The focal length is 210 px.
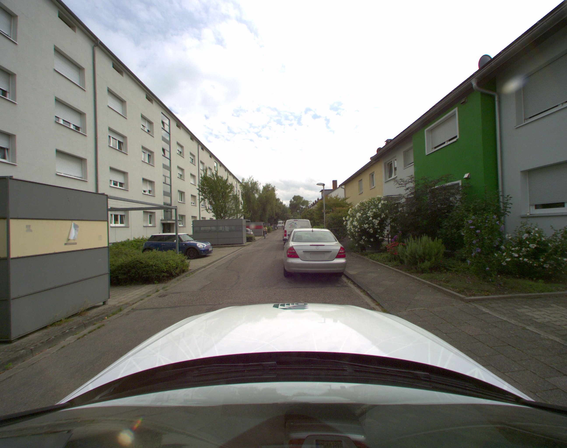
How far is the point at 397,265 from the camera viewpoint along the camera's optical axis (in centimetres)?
670

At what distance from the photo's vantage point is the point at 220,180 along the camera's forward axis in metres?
22.3

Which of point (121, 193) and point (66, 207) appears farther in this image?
point (121, 193)

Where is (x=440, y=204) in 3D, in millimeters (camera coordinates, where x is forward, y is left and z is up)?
(7105, -5135, 612)

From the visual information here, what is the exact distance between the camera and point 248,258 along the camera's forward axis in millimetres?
10197

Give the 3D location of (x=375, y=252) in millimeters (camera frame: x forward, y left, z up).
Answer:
(8447, -3522, -1187)

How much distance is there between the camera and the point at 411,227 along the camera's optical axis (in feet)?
24.9

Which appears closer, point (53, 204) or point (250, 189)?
point (53, 204)

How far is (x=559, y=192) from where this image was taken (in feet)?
18.3

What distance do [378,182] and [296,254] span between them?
12.6 m

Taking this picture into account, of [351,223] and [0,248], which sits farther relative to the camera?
[351,223]

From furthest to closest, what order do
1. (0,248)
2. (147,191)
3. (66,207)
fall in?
(147,191)
(66,207)
(0,248)

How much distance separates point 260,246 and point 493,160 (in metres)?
13.7

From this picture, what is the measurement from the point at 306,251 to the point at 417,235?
454 cm

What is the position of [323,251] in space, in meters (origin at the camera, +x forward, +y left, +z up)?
(5.61, -0.95, -0.76)

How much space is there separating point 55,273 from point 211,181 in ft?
65.6

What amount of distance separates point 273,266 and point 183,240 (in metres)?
6.32

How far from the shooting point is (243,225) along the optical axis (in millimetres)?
19175

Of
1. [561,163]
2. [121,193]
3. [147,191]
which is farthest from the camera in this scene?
[147,191]

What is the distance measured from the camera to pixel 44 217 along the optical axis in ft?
10.8

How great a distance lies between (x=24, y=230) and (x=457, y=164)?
11.5 metres

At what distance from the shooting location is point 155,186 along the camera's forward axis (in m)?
20.0

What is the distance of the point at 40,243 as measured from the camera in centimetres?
325
